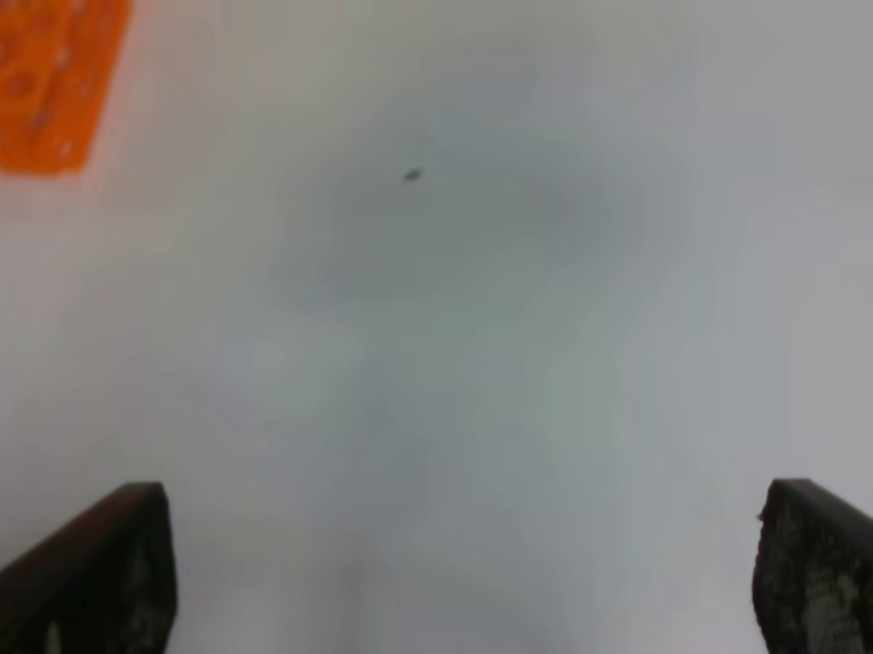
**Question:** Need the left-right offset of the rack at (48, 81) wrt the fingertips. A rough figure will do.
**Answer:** left 17 centimeters

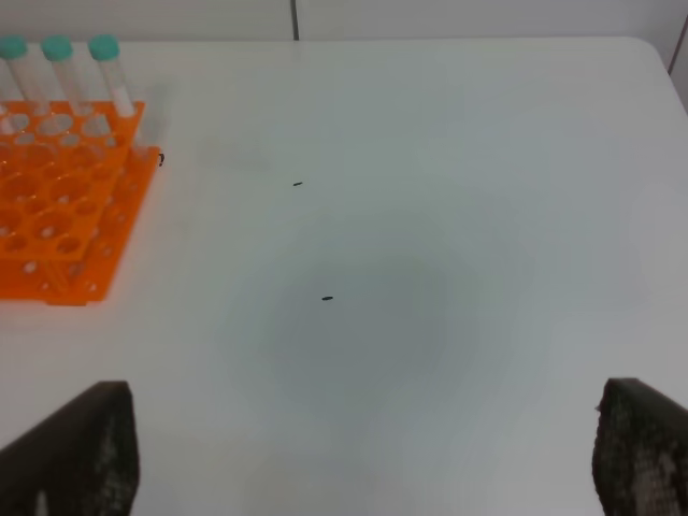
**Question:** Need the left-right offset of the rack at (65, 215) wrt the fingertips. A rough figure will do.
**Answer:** left 20 centimeters

